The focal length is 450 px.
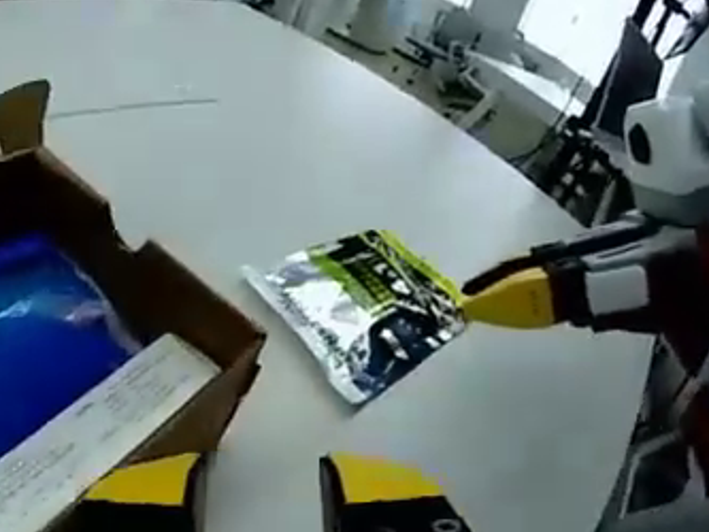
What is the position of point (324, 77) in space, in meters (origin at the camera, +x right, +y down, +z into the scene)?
(-0.040, -0.310, 0.698)

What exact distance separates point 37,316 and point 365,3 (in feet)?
16.453

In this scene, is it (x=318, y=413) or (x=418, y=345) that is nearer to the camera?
(x=318, y=413)

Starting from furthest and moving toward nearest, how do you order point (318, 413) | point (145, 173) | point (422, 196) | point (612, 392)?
point (422, 196), point (612, 392), point (145, 173), point (318, 413)

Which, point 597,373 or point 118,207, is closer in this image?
point 118,207

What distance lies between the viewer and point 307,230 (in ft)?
1.183

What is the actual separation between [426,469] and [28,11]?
90.6 cm

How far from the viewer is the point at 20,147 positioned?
19.0cm

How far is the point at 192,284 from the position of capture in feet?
0.520

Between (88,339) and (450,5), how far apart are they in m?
5.308

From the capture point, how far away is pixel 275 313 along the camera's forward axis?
0.283 m

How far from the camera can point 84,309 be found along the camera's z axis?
0.165 m

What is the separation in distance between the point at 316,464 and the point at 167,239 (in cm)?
18.1

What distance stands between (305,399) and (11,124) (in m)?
0.235

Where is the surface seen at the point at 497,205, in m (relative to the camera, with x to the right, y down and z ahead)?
(0.188, -0.077, 0.567)

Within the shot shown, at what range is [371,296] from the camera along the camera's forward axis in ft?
1.081

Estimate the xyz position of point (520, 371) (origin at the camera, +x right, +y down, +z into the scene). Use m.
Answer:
(0.135, 0.082, 0.338)

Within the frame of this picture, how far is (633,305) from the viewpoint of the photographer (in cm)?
19.5

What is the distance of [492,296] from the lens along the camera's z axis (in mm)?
226

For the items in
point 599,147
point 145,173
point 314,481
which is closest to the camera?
point 314,481

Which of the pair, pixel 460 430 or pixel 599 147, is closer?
pixel 460 430

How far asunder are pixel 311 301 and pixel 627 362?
1.180 feet

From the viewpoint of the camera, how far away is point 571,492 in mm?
265
